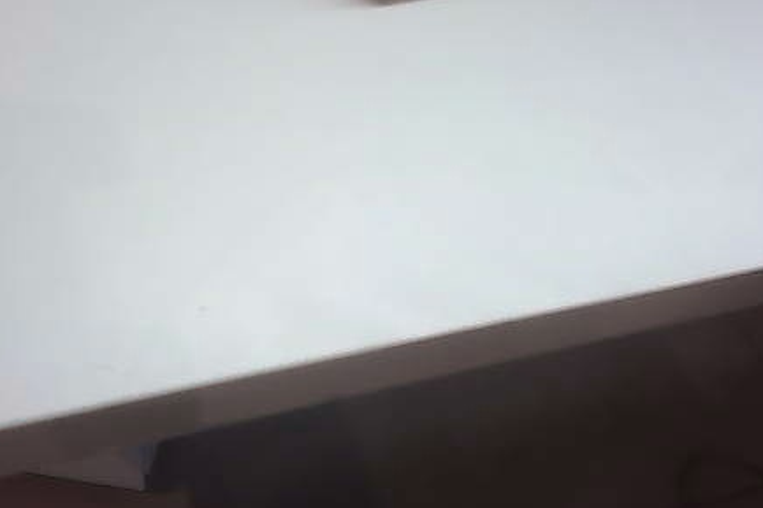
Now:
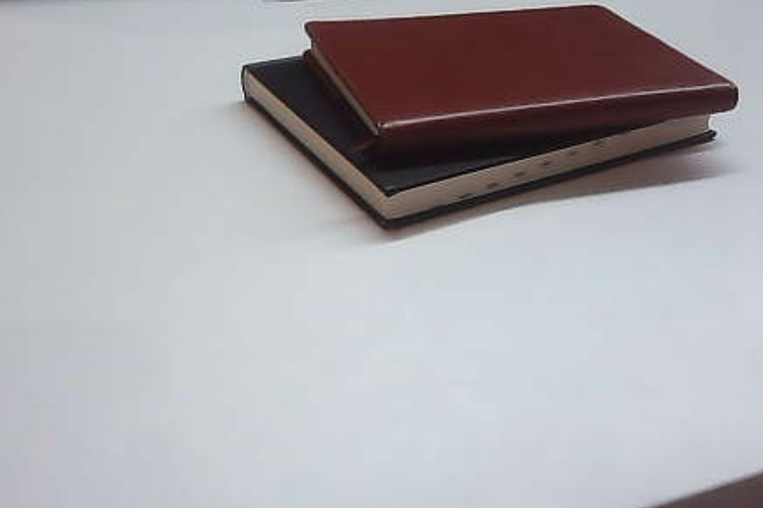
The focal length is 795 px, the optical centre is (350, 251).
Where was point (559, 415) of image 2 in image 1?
[541, 201]
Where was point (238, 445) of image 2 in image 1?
[198, 201]
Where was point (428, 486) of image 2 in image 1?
[397, 258]
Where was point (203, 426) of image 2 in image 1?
[160, 178]
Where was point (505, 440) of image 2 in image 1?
[482, 221]
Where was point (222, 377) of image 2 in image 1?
[183, 130]
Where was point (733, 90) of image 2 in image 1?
out of view
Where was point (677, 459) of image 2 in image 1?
[655, 254]
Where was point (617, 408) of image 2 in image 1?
[601, 199]
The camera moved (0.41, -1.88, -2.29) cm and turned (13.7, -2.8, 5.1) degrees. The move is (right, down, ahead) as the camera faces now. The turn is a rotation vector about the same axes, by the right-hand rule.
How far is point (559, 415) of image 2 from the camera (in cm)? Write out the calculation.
Same point in image 1: (541, 201)
Lens distortion: small
With the camera's turn undone = (541, 201) rotated by (-13.7, 2.8, -5.1) degrees = (588, 374)
Disparity in y = 374 - 415 = -41 px
Pixels from centre = 374 - 251 = 123 px
Depth = (focal length × move down - pixels from centre × move ahead) / disparity = (795 × (-1.88) - 123 × (-2.29)) / (-41) = (-1494.6 - (-281.67)) / (-41) = -1212.93 / (-41) = 29.6 cm
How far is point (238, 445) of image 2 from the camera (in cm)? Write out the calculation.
Same point in image 1: (198, 201)
Lens distortion: small
With the camera's turn undone = (198, 201) rotated by (-13.7, 2.8, -5.1) degrees = (241, 404)
Disparity in y = 404 - 445 = -41 px
Pixels from centre = 404 - 251 = 153 px
Depth = (focal length × move down - pixels from centre × move ahead) / disparity = (795 × (-1.88) - 153 × (-2.29)) / (-41) = (-1494.6 - (-350.37)) / (-41) = -1144.23 / (-41) = 27.9 cm
